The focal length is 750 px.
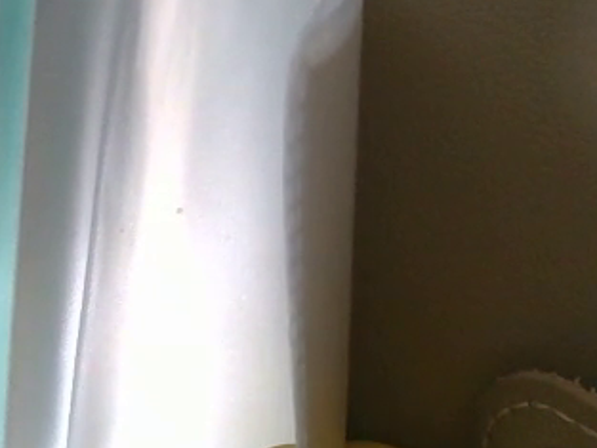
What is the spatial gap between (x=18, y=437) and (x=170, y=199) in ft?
0.166

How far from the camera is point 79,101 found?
0.310 feet

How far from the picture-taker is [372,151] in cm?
8.4

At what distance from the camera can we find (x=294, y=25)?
0.255 feet

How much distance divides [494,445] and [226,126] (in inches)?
1.85

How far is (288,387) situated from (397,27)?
0.044 meters

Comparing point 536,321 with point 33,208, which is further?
point 33,208

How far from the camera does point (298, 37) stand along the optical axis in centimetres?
7.8

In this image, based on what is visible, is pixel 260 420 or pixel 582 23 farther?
pixel 260 420

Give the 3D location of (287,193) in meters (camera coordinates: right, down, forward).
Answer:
(-0.001, -0.003, 0.082)

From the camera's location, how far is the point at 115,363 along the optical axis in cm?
10.4

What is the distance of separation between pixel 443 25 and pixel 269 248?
0.032 metres

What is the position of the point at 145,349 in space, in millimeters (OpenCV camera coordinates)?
(-20, 17, 101)

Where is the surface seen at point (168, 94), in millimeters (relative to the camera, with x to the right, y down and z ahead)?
(-15, -16, 89)

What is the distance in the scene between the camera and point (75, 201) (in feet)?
0.327

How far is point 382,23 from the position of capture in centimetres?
8.0

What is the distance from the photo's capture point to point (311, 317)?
0.270ft

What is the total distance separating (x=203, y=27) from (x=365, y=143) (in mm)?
23

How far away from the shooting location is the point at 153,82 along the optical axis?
90 mm
